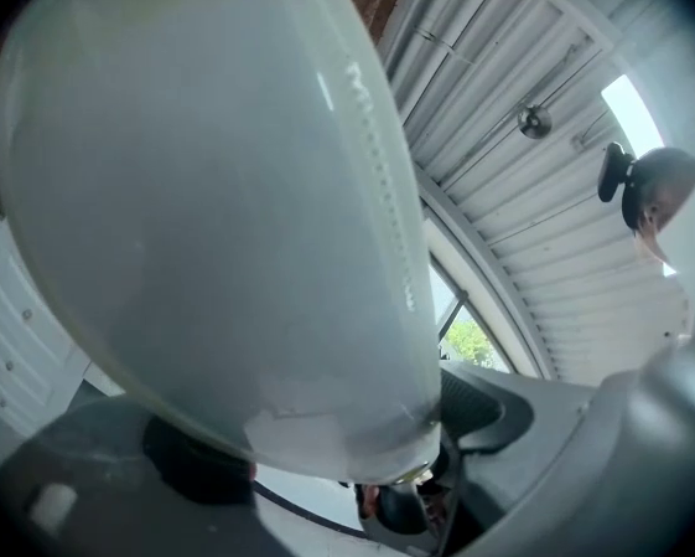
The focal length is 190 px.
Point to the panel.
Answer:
(216, 196)

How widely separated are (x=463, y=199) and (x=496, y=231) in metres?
0.436

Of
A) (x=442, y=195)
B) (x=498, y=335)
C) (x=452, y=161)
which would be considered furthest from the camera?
(x=498, y=335)

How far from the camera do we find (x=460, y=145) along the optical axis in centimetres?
119.4

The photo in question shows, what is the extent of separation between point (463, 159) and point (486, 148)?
22.4cm

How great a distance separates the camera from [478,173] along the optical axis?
1243 millimetres

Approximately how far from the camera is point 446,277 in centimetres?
190.4

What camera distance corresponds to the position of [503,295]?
1617mm

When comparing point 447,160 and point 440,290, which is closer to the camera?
point 447,160

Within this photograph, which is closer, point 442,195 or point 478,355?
point 442,195

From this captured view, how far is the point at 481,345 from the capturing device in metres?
2.006

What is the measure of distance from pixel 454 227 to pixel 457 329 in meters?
1.174

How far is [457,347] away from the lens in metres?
1.953

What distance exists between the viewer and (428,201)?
1.608 m

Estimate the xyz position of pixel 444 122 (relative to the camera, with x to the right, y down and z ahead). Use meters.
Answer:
(0.798, -1.258, 1.133)

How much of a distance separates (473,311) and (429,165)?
1.673m

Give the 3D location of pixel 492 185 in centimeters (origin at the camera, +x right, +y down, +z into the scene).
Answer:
(121.3, -75.7, 122.1)

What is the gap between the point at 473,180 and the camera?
4.340ft
